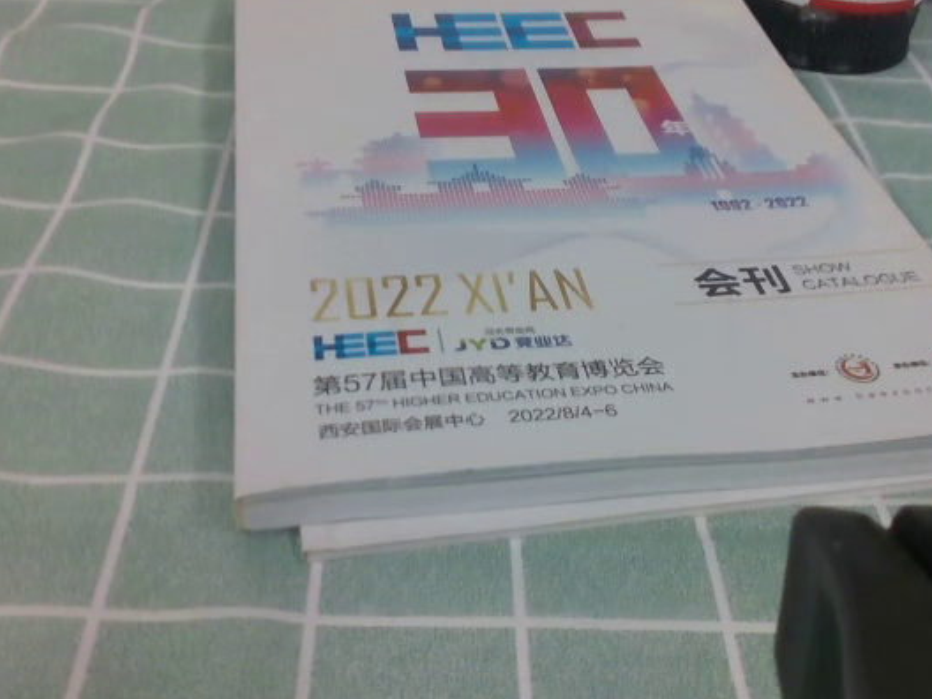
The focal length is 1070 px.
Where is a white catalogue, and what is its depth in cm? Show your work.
Position in the image: (583, 262)
Opposite edges: (236, 267), (931, 249)
Size in pixels = sqrt((931 - 236)^2 + (267 - 249)^2) = 695 px
Physical size: about 21.9 cm
Depth = focal length * physical size / size in pixels = 1070 * 21.9 / 695 = 33.7 cm
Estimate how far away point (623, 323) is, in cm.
31.1
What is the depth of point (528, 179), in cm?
36.6
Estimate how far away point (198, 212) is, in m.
0.370
